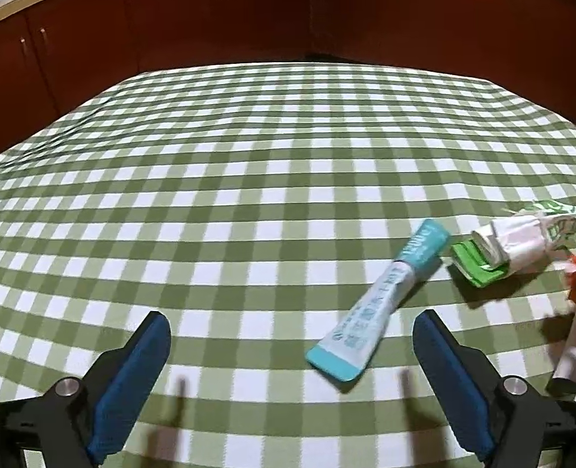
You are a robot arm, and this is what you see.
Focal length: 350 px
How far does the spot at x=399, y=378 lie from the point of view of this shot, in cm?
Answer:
12.9 cm from the camera.
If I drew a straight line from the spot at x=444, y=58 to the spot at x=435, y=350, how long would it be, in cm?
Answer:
Around 174.5 cm.
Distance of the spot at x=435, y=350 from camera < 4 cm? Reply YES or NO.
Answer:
NO
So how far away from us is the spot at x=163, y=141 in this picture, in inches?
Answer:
10.6 in or so.
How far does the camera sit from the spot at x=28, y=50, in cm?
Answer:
I'd say 69.5 cm.
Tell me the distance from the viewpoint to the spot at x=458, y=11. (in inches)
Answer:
The depth is 47.0 in.
